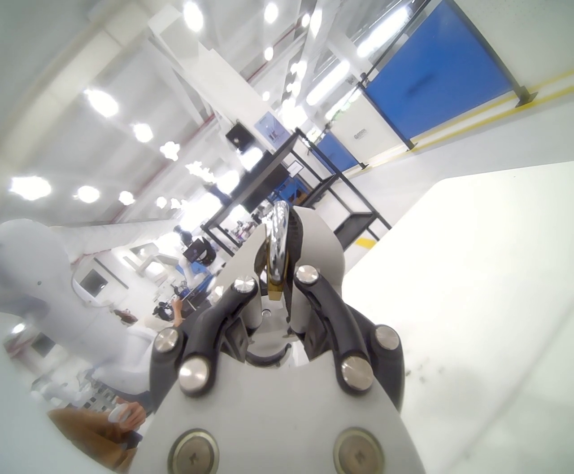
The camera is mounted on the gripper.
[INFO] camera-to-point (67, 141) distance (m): 2.61
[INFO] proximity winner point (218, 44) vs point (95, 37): point (95, 37)
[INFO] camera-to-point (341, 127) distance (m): 3.56
